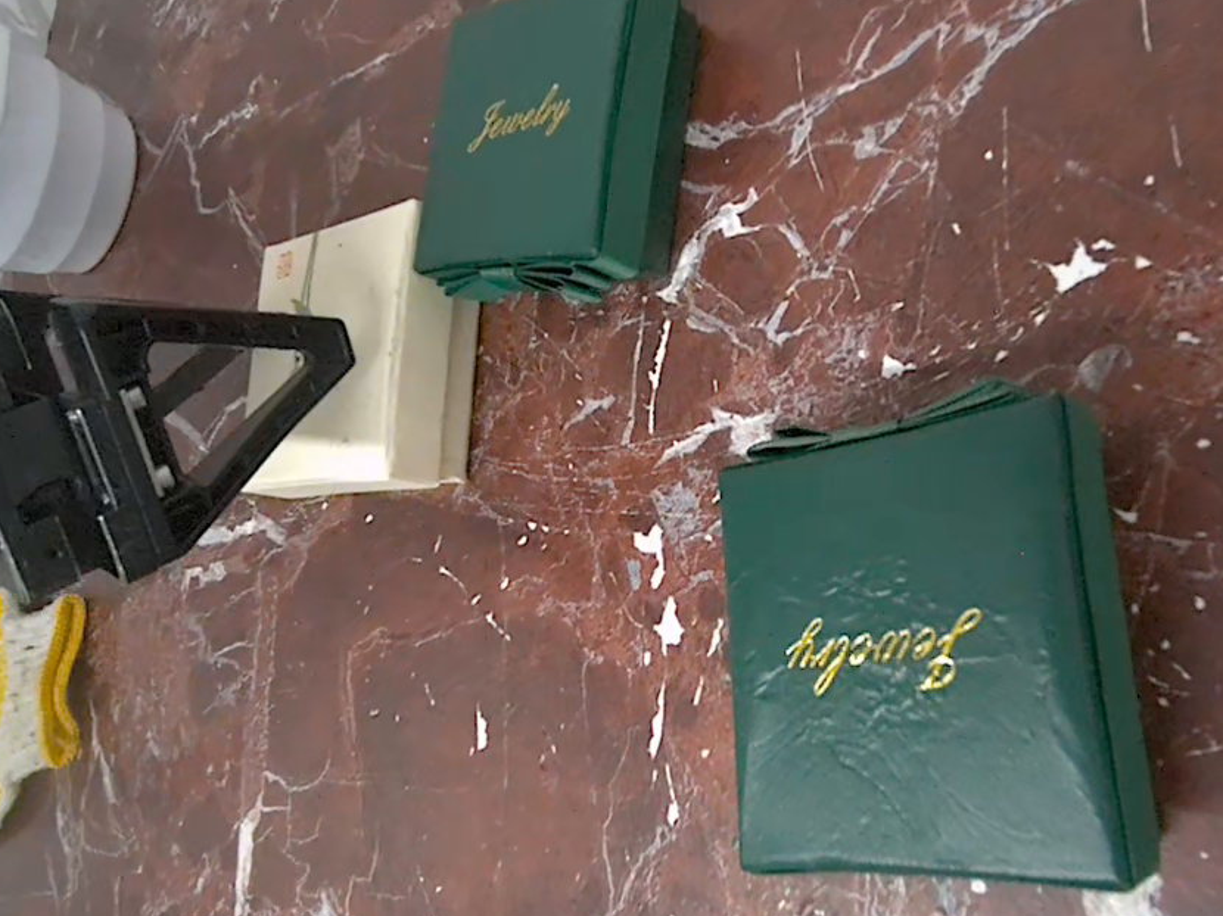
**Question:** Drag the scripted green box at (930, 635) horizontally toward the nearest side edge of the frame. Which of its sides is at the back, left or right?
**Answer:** Left

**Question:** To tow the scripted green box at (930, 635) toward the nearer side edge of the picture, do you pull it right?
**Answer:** Yes

